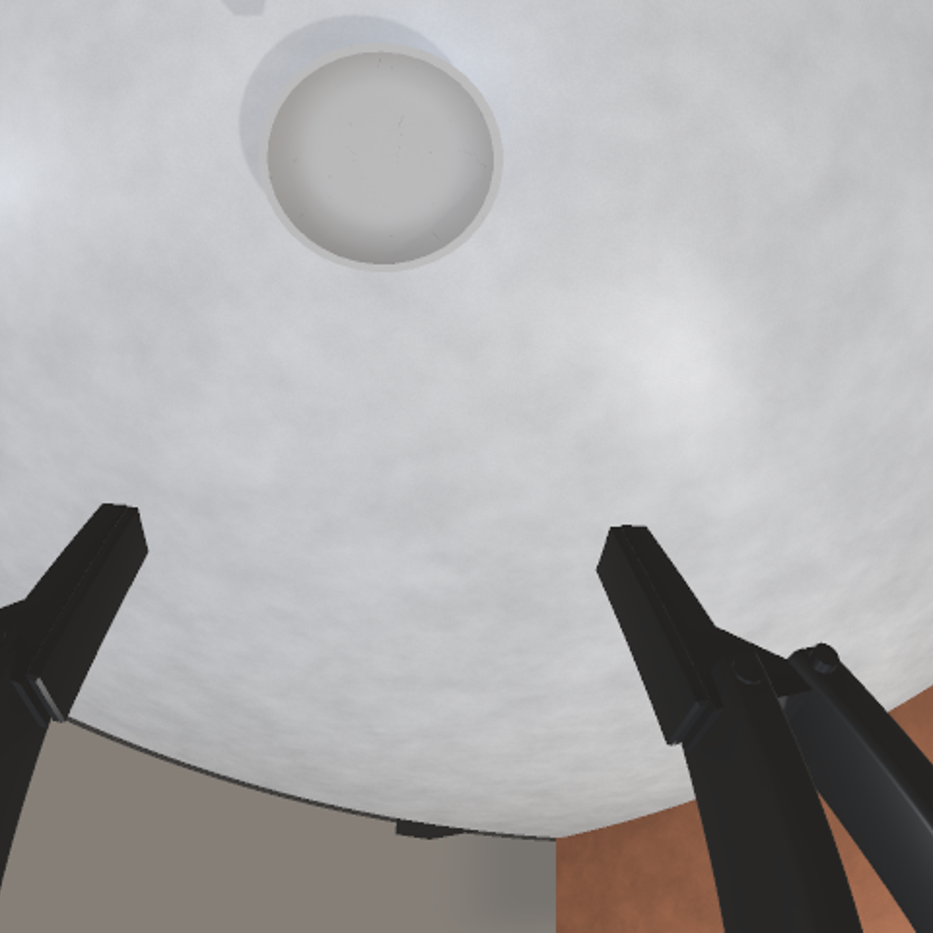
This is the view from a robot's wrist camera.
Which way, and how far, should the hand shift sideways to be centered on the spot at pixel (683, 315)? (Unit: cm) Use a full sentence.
The side-to-side move that centers the gripper on the spot at pixel (683, 315) is 11.8 cm to the right.
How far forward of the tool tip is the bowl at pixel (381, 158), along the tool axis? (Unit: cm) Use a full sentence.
The fingertips would draw even with the bowl after a forward move of 11.9 cm.
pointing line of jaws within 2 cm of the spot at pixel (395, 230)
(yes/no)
No.
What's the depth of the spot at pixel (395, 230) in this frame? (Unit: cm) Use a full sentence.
Along the camera's viewing axis, the spot at pixel (395, 230) is 17.6 cm out.
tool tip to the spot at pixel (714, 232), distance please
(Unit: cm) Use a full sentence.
Distance from the claw tips to the spot at pixel (714, 232) is estimated at 17.4 cm.
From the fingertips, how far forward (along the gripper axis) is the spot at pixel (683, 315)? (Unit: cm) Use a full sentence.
The approach depth from the fingertips to the spot at pixel (683, 315) is about 12.3 cm.
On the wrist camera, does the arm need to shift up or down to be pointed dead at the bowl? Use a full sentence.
To aim directly at the bowl, the end effector must shift, in its own camera frame, up.
